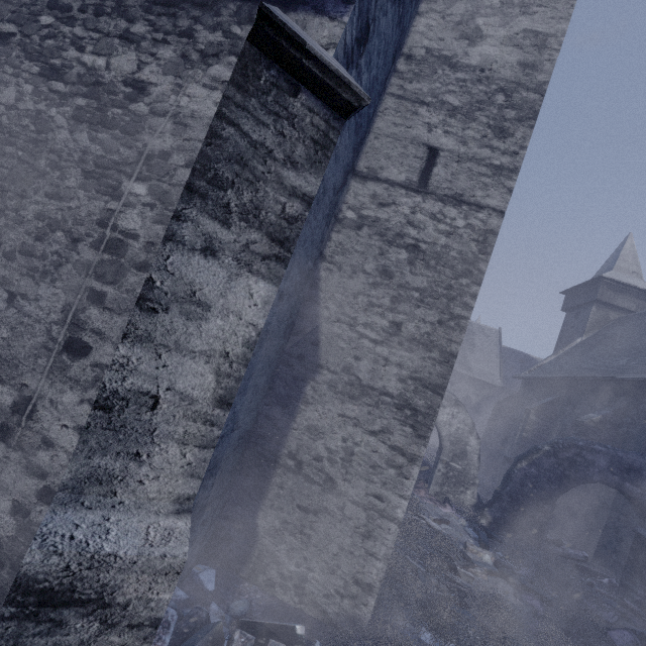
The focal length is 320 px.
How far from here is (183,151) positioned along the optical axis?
3.14 m

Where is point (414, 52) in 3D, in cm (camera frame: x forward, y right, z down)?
(572, 162, -478)

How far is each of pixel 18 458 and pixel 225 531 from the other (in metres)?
3.05

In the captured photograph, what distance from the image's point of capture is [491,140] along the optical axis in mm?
5289

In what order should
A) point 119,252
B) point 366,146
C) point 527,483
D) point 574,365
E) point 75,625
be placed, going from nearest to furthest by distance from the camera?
1. point 75,625
2. point 119,252
3. point 366,146
4. point 527,483
5. point 574,365

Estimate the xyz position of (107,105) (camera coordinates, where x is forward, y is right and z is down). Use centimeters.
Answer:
(335, -223, -226)

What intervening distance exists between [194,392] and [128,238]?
7.14 ft

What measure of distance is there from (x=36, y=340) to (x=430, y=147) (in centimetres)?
593

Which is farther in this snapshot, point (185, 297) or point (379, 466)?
point (379, 466)

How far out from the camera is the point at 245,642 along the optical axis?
10.6 feet

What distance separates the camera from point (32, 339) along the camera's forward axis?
3.00 metres

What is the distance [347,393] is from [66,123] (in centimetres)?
467

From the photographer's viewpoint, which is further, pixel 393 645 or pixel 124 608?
pixel 393 645

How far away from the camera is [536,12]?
555 cm

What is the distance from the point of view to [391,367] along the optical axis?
4.92m

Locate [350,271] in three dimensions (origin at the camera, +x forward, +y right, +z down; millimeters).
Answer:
(5238, 450, -843)

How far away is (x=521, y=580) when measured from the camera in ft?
25.1

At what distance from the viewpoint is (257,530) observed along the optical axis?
15.7 ft

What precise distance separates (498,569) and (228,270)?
10.0 metres

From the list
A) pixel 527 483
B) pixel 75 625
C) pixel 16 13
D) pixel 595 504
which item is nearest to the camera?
pixel 75 625

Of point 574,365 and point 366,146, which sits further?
point 574,365

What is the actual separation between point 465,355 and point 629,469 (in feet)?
72.0

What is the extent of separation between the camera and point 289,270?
13.5 feet
